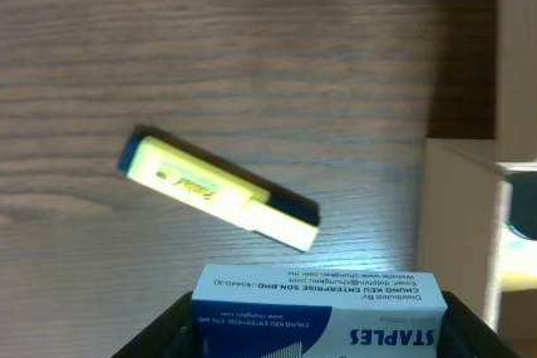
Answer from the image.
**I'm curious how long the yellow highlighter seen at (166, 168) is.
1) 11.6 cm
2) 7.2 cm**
1

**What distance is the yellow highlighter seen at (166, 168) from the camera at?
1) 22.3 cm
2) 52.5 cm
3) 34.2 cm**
1

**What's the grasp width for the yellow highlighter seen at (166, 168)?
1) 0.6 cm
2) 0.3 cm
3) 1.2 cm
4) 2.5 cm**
4

